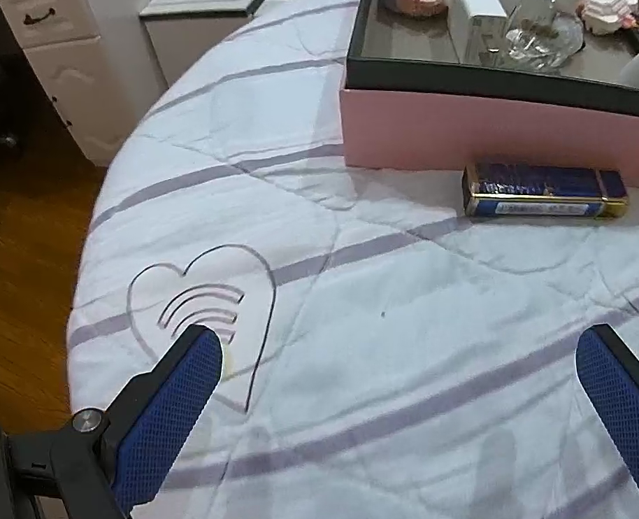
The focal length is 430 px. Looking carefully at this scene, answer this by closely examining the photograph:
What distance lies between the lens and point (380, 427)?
0.461 feet

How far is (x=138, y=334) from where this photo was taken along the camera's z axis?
16.5 centimetres

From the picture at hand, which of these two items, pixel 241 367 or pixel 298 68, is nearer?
pixel 241 367

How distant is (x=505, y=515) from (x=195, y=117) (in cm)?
23.3

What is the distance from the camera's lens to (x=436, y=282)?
6.45 inches

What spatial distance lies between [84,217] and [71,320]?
3.721ft

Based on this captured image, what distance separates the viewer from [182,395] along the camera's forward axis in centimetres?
9.6

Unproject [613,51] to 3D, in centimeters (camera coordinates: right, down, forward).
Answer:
(20.1, -14.2, 22.2)

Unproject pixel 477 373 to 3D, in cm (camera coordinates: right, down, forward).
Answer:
(5.5, 4.3, 14.5)

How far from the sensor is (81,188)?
1.193 metres

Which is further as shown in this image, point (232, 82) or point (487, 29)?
point (232, 82)

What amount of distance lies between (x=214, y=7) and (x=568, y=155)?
884mm

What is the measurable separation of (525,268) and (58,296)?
1.194 metres

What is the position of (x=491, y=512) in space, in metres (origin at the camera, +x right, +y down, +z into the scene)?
(0.053, 0.088, 0.120)

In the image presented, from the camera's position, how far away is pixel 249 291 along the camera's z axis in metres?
0.170

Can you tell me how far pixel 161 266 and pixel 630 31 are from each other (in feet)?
1.097

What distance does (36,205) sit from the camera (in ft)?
3.896

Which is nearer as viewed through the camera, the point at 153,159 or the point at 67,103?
the point at 153,159

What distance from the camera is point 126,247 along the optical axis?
0.185 m

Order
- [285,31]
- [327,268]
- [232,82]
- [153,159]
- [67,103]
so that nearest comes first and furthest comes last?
[327,268] → [153,159] → [232,82] → [285,31] → [67,103]

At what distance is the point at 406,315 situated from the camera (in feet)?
0.522

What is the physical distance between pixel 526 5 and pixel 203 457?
0.276 m

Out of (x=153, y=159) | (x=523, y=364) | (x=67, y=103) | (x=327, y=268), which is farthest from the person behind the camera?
(x=67, y=103)
